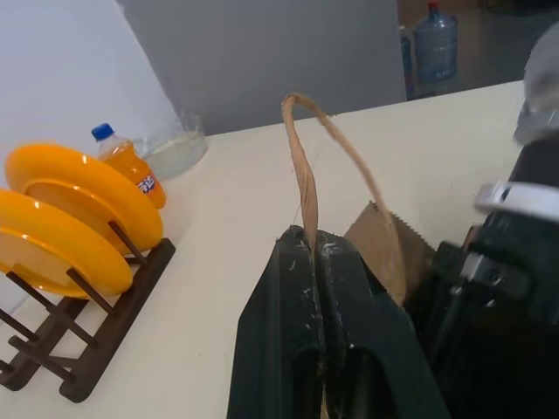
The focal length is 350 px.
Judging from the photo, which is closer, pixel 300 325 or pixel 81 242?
pixel 300 325

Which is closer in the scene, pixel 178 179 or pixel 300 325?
pixel 300 325

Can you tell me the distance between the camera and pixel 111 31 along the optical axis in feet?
2.353

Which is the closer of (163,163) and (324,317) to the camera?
(324,317)

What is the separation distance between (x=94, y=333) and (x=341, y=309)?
436 mm

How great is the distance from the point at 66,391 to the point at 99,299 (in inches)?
3.65

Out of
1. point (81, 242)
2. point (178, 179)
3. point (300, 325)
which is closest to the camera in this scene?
point (300, 325)

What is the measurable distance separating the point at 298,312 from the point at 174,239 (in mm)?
476

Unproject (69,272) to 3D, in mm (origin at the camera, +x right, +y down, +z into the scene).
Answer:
(-219, 62, 356)

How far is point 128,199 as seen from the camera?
0.381 meters

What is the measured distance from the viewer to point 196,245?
0.483 metres

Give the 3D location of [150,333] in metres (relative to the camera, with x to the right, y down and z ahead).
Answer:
(-0.145, 0.134, 0.384)

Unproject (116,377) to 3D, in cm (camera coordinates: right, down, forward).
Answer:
(-16.8, 16.9, 35.2)

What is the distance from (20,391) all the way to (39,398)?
0.037 m

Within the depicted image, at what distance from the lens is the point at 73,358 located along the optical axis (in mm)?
387

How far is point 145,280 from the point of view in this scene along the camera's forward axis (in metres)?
0.433

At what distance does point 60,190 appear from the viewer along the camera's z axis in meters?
0.375

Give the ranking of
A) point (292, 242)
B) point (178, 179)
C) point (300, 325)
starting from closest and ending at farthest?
point (300, 325) < point (292, 242) < point (178, 179)

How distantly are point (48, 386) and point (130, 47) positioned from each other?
68.2 cm

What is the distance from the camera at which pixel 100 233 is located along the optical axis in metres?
0.434

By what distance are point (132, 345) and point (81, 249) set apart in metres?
0.124

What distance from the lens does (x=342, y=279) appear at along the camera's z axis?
0.068 metres

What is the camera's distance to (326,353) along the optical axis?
62 millimetres
